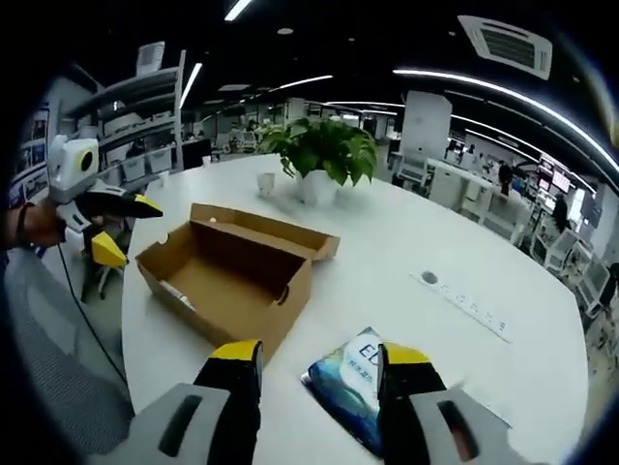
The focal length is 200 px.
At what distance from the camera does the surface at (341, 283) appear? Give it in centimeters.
38.3 cm
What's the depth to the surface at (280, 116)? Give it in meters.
5.192 m
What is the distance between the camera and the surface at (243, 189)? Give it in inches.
31.8 in
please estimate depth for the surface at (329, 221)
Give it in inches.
23.4 in
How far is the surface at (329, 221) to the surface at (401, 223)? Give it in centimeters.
24.1 cm
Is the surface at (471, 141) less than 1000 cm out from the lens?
yes
